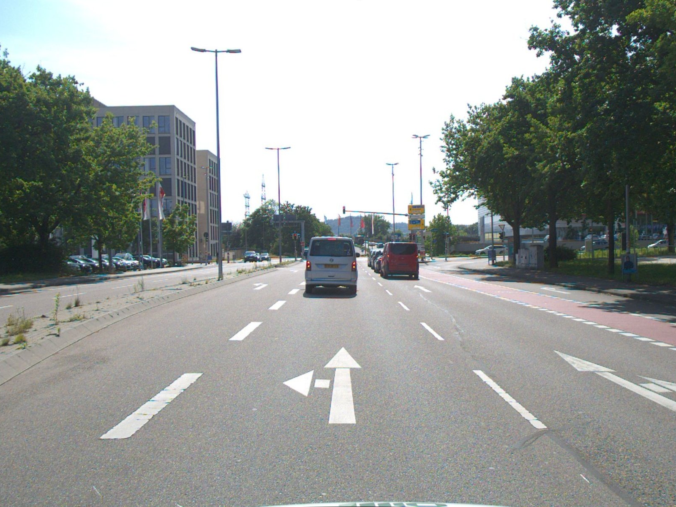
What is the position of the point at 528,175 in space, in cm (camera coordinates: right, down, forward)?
(1152, -449, 4089)

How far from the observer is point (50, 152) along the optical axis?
1268 inches

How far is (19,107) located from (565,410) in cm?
3069

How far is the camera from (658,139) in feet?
87.0

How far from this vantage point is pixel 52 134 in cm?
3455

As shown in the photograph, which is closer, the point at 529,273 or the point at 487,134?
the point at 529,273

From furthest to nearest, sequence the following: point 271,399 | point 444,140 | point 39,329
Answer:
1. point 444,140
2. point 39,329
3. point 271,399

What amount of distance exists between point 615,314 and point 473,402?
1144 cm

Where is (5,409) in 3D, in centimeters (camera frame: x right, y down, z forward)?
(-310, 139, 646)

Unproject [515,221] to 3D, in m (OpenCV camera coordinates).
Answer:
(14.83, -2.59, 56.57)

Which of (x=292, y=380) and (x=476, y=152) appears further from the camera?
(x=476, y=152)

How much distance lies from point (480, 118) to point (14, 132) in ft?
118

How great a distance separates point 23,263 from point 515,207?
37740mm

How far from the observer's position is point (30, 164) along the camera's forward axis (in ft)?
107

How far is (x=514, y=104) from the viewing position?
43713 mm

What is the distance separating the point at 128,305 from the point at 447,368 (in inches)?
372

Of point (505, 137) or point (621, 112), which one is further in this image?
point (505, 137)

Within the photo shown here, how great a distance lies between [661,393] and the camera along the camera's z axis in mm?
7373

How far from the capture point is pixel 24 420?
6.12m

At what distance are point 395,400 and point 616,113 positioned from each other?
20823mm

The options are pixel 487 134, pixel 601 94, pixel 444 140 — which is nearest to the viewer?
pixel 601 94

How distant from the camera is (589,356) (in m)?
10.0

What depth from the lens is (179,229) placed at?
78750mm
